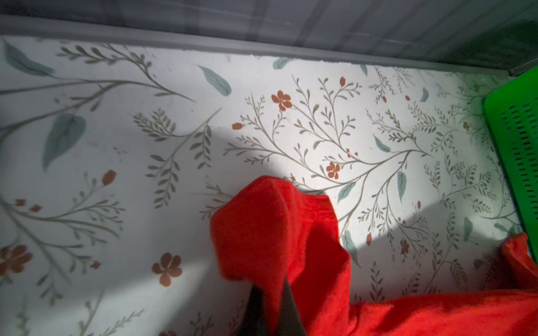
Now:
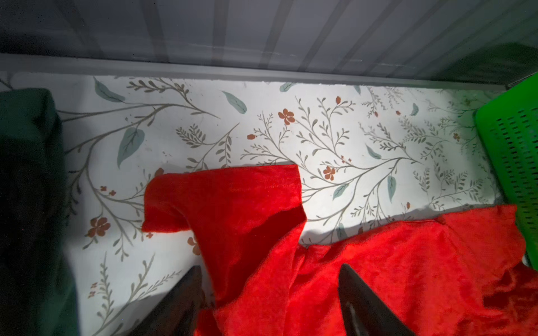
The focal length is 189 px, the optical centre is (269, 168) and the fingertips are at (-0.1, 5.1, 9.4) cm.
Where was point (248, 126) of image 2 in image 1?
[233, 112]
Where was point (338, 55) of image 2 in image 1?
[343, 27]
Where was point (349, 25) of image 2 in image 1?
out of view
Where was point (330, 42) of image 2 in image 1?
[333, 10]
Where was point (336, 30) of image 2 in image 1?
out of view
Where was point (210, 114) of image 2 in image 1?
[182, 95]
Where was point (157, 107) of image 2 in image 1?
[105, 85]
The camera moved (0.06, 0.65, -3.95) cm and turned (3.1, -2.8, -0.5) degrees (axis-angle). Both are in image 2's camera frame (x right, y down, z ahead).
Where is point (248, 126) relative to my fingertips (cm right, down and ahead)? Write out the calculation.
Same point in image 1: (233, 112)
Lens distortion: small
Without the rotation = (233, 112) rotated by (-3.1, 2.8, 0.5) degrees = (243, 123)
Shift in x = 243 - 248 = -5 px, too small to triangulate
Estimated depth: about 19.3 cm
Right of the camera: about -2.1 cm
Down from the camera: about -4.0 cm
Offset = (right, down, depth) - fingertips = (-2.1, -4.0, 19.3) - (-0.1, 5.1, 9.4) = (-2.0, -9.1, 9.9) cm
Between the fingers? no
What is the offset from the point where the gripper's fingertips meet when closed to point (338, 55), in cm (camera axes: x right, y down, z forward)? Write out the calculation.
Same point in image 1: (343, 27)
Lens distortion: small
Without the rotation = (343, 27) rotated by (-3.1, 2.8, 0.5) degrees = (352, 40)
Shift in y = 40 - 55 = -15 px
Pixels from centre = 40 - 168 = -128 px
Depth = (focal length * move down - pixels from centre * move ahead) / shift = (189 * 0.65 - (-128) * (-3.95)) / (-15) = (122.85 - 505.6) / (-15) = -382.75 / (-15) = 25.5 cm
Right of the camera: about 9.4 cm
Down from the camera: about -14.2 cm
Offset = (right, down, depth) - fingertips = (9.4, -14.2, 25.5) - (-0.1, 5.1, 9.4) = (9.5, -19.3, 16.1) cm
Between the fingers? no
